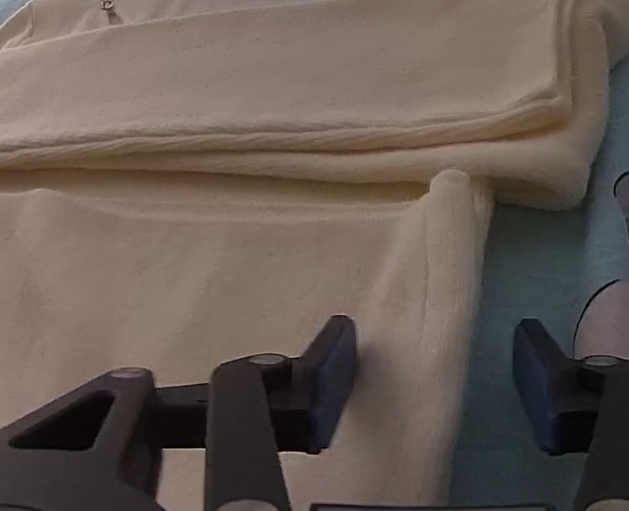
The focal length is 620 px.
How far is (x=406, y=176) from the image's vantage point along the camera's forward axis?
0.644 feet

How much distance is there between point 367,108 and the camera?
0.215 meters

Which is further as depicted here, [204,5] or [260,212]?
[204,5]

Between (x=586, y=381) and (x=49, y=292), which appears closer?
(x=586, y=381)

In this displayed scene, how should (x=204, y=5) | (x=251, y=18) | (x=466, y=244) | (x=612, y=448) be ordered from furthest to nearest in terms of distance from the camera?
(x=204, y=5) → (x=251, y=18) → (x=466, y=244) → (x=612, y=448)

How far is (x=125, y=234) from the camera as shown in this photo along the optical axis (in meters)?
0.212

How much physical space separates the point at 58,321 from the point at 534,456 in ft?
0.488

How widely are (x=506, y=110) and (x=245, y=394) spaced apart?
0.139 m

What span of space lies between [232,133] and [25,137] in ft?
0.403

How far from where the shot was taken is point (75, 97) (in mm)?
295

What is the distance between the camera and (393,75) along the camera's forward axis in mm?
224

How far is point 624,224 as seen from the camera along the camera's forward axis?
0.548ft

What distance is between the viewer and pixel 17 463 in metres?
0.068

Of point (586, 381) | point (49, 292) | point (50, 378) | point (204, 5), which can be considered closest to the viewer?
point (586, 381)

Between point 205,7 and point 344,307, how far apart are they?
251 mm

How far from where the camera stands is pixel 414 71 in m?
0.221

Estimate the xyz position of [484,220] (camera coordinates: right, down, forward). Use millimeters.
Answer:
(49, -10, 179)

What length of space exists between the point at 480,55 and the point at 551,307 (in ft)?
0.328

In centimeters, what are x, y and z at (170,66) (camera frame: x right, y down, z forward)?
(-6.8, -8.4, 28.0)

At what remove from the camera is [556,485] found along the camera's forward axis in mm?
134

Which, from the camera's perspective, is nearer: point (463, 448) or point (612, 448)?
point (612, 448)

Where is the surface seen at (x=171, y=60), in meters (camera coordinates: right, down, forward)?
(-0.069, -0.088, 0.282)

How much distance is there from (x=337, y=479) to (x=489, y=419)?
0.123ft
